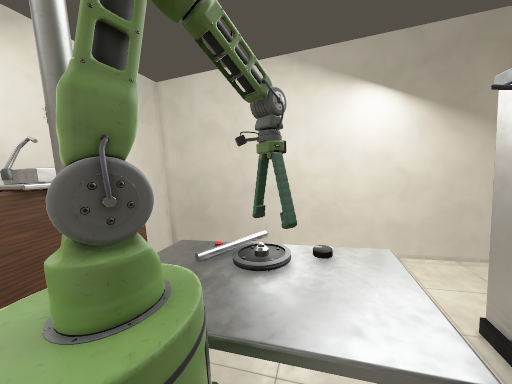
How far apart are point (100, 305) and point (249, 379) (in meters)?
1.370

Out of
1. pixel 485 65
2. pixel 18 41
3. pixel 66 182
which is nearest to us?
pixel 66 182

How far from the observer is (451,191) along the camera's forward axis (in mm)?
2473

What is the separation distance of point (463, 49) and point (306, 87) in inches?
64.94

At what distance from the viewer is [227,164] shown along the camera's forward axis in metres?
3.238

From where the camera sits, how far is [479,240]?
8.041ft

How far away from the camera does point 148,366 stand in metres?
0.246

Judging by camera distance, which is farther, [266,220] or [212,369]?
[266,220]

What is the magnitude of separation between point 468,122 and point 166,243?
14.165ft

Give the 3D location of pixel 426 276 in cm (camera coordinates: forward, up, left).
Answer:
(224.7, -88.6, -178.8)

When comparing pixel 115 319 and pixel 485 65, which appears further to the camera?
pixel 485 65

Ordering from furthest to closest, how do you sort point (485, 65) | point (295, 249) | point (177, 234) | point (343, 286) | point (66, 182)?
point (177, 234) > point (485, 65) > point (295, 249) > point (343, 286) > point (66, 182)

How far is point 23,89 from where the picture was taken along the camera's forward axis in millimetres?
1886

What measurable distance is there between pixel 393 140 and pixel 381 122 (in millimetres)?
260

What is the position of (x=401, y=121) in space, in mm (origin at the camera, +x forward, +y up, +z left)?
(2533, 833, -1720)

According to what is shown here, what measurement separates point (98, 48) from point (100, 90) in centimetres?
6.9

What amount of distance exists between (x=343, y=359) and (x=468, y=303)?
2147 mm

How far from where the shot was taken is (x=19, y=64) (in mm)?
1865

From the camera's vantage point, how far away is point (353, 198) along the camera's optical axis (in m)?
2.784

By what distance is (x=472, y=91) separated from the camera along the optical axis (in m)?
2.314

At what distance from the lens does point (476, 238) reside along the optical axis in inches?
96.72

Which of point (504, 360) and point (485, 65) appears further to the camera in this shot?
point (485, 65)

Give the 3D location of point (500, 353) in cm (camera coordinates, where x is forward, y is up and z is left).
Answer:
(130.8, -98.6, -149.2)
